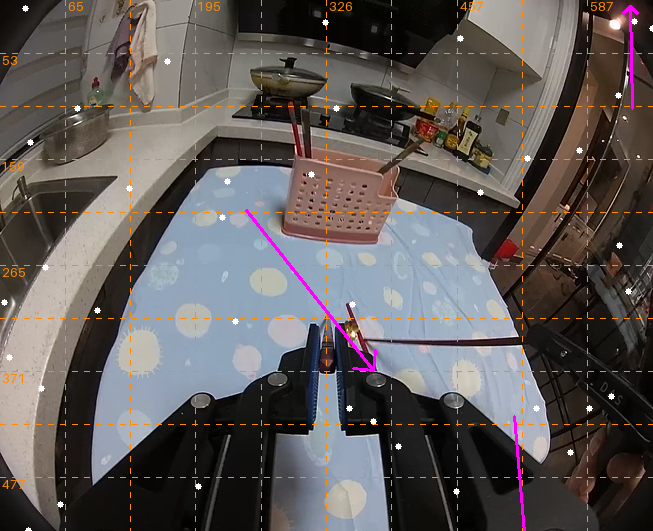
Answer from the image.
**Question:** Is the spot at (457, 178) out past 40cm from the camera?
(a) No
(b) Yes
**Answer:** b

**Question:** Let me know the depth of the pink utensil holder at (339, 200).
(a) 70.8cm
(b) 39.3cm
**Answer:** b

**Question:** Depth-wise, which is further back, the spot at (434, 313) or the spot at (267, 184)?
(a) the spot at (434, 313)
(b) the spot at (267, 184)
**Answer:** b

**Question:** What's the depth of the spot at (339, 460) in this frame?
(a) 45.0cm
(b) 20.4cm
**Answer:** b

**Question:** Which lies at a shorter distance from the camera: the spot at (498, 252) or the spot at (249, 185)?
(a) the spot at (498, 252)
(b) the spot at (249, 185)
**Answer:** b

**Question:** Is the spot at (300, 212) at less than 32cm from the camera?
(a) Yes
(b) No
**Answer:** b

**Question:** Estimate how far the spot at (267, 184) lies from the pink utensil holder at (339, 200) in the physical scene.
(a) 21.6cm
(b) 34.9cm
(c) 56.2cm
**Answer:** a

